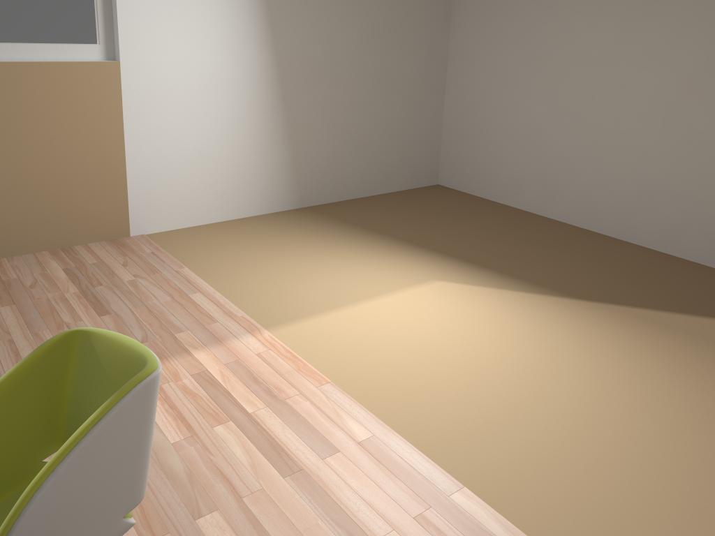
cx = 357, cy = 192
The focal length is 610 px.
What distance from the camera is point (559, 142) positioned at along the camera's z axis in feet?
17.7

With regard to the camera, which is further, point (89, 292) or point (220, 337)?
point (89, 292)

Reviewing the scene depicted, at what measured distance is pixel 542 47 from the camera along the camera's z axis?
213 inches

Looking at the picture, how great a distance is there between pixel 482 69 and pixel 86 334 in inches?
198

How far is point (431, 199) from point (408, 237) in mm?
1198

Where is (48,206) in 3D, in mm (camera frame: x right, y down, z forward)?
(-2140, 103, 4257)

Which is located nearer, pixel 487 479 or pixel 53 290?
pixel 487 479

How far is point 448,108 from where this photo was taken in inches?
251

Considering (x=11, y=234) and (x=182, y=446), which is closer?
(x=182, y=446)

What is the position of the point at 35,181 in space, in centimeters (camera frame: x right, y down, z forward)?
(-219, -7, 417)

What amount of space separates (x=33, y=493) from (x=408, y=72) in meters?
5.23

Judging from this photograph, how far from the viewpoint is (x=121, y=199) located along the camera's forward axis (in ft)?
15.0

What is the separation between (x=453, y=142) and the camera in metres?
6.39

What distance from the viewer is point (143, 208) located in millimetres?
4680

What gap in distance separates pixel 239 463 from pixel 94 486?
105 centimetres

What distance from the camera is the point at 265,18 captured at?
494 cm

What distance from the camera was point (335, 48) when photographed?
5.42 m

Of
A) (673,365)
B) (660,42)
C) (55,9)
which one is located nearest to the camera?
(673,365)

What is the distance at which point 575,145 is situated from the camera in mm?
5282

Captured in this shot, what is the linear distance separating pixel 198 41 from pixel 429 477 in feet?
11.6

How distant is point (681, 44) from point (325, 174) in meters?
3.06

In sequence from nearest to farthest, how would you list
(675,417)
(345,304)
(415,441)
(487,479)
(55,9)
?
(487,479), (415,441), (675,417), (345,304), (55,9)

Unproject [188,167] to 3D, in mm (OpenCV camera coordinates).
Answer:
(-1326, -190, 4834)
